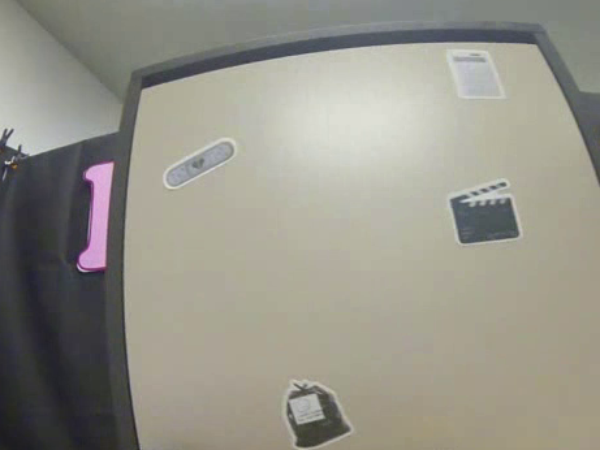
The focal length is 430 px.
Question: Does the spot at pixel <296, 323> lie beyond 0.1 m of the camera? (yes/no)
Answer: Yes

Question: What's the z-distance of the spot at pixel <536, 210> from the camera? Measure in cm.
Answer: 25.4 cm

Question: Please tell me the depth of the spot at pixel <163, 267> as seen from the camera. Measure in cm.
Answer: 27.3 cm

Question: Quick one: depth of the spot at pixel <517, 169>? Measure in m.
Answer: 0.266 m

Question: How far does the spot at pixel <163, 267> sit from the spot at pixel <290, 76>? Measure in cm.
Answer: 19.4 cm

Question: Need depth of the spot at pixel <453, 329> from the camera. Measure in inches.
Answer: 9.3 in

